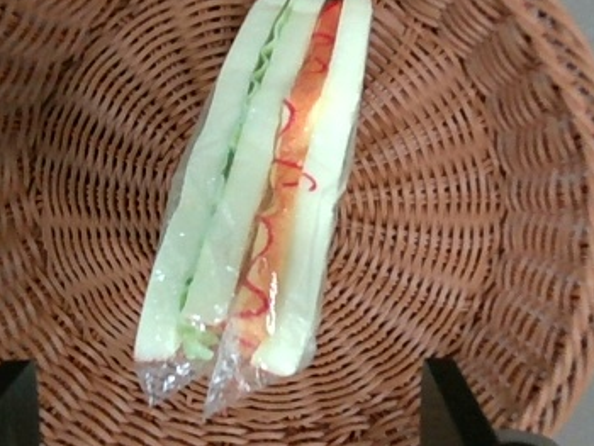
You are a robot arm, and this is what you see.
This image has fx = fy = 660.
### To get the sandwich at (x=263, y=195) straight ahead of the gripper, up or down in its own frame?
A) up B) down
A) up

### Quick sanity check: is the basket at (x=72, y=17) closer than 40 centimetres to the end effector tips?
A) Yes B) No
A) Yes

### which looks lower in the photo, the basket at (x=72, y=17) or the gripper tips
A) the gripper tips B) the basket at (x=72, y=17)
A) the gripper tips

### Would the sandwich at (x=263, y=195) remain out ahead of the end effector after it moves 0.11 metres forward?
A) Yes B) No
B) No

